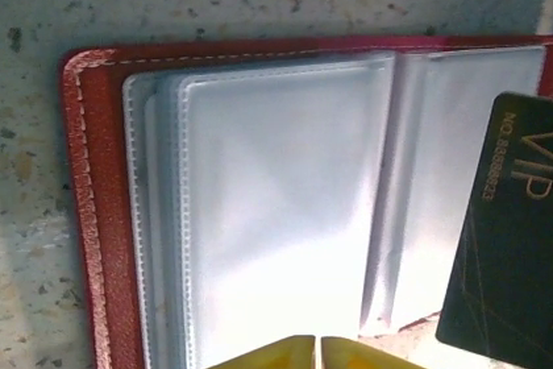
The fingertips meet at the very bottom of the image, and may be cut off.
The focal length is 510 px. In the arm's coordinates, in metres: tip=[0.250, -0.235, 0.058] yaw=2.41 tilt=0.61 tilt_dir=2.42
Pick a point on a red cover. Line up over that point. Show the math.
Red cover: pixel (92, 75)
Spot straight below the gripper: (227, 260)
Error right in the picture ~ -0.020 m
Error up in the picture ~ 0.046 m
Picture right, in the arm's axes = (cos(yaw), sin(yaw)) = (cos(2.41), sin(2.41)) = (-0.744, 0.668)
Picture up, in the arm's axes = (-sin(yaw), cos(yaw)) = (-0.668, -0.744)
Move = error right * picture right + error up * picture up = -0.020 * (-0.744, 0.668) + 0.046 * (-0.668, -0.744) = (-0.016, -0.048) m
Target = tip + move = (0.250, -0.235) + (-0.016, -0.048) = (0.234, -0.283) m
Distance to move = sqrt((-0.016)**2 + (-0.048)**2) = 0.051 m
Already lined up (within 0.02 m)? 0.051 >= 0.02, so no
